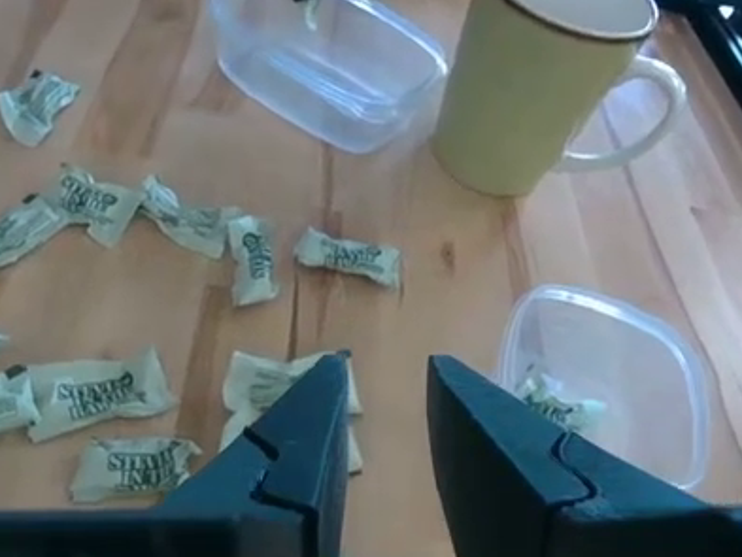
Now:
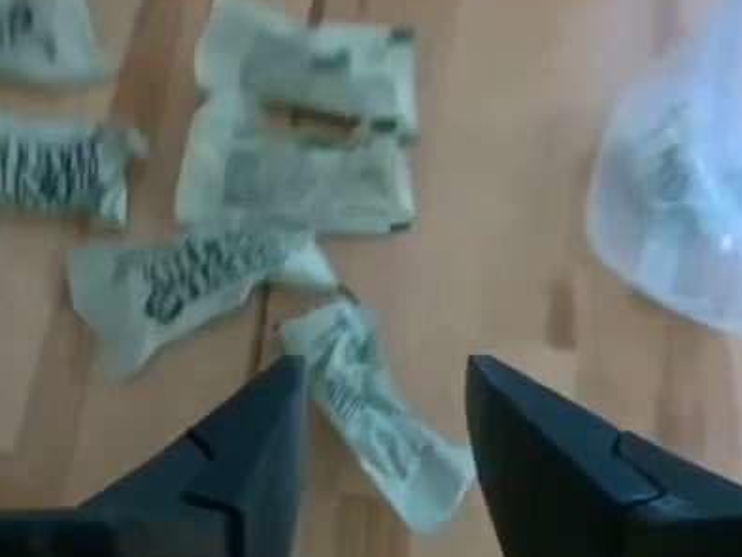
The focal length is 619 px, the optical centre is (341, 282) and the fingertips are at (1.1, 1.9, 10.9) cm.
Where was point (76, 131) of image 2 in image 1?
[158, 444]
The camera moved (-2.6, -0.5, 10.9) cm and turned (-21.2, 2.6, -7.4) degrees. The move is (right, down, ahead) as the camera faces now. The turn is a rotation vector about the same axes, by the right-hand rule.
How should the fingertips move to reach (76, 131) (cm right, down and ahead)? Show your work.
Same point in image 1: (158, 444)
Lens distortion: small
With the camera's turn undone = (158, 444) rotated by (21.2, -2.6, 7.4) degrees = (126, 186)
Shift in y = 186 − 131 = 55 px
Pixels from centre = 186 − 282 = -96 px
Depth = (focal length × move down − pixels from centre × move ahead) / shift = (619 × (-0.5) − (-96) × 10.9) / 55 = (-309.5 − (-1046.4)) / 55 = 736.9 / 55 = 13.4 cm
Right of the camera = (x − centre x) × depth / focal length = (76 − 341) × 13.4 / 619 = -5.7 cm
Down from the camera = (y − centre y) × depth / focal length = (131 − 282) × 13.4 / 619 = -3.3 cm
Offset = (right, down, depth) − fingertips = (-5.7, -3.3, 13.4) − (1.1, 1.9, 10.9) = (-6.8, -5.2, 2.5) cm
Between the fingers? no
